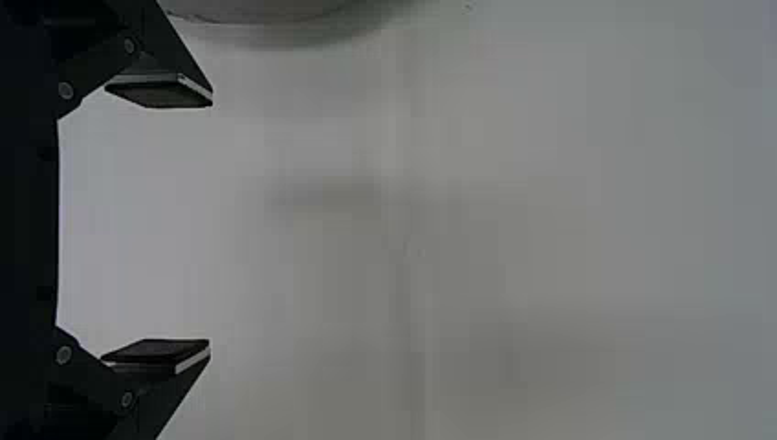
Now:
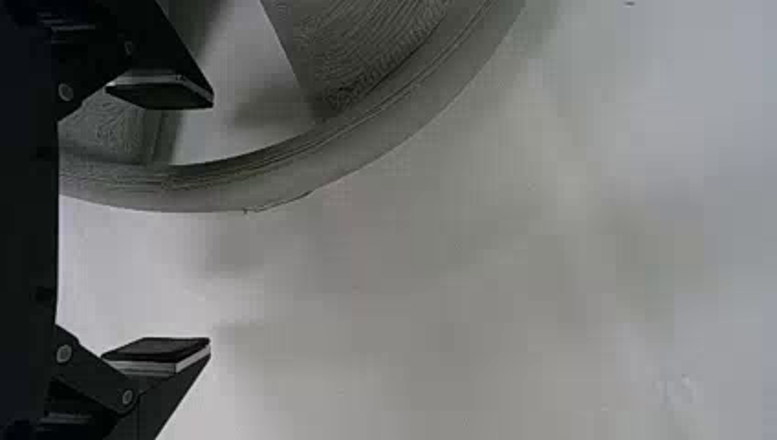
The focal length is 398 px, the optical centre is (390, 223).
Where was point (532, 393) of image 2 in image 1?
[322, 220]
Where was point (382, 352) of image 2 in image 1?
[230, 159]
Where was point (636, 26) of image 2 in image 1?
[470, 22]
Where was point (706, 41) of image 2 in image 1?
[506, 47]
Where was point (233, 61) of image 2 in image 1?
out of view
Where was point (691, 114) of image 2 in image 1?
[483, 85]
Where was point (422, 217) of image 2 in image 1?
[293, 81]
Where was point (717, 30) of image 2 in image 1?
[514, 44]
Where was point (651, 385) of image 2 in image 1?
[401, 241]
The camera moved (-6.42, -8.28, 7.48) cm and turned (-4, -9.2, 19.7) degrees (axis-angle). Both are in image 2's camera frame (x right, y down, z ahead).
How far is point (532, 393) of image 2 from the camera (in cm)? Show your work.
Match in image 1: (322, 220)
Lens distortion: small
With the camera's turn undone = (322, 220) rotated by (4, 9.2, -19.7) degrees = (384, 205)
Shift in y = 205 − 393 = -188 px
Pixels from centre = 205 − 223 = -18 px
Depth = (focal length × move down − pixels from centre × move ahead) ÷ shift = (398 × (-8.28) − (-18) × 7.48) ÷ (-188) = (-3295.44 − (-134.64)) ÷ (-188) = -3160.8 ÷ (-188) = 16.8 cm
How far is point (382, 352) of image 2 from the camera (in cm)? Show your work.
Match in image 1: (230, 159)
Lens distortion: small
With the camera's turn undone = (230, 159) rotated by (4, 9.2, -19.7) degrees = (282, 180)
Shift in y = 180 − 352 = -172 px
Pixels from centre = 180 − 223 = -43 px
Depth = (focal length × move down − pixels from centre × move ahead) ÷ shift = (398 × (-8.28) − (-43) × 7.48) ÷ (-172) = (-3295.44 − (-321.64)) ÷ (-172) = -2973.8 ÷ (-172) = 17.3 cm
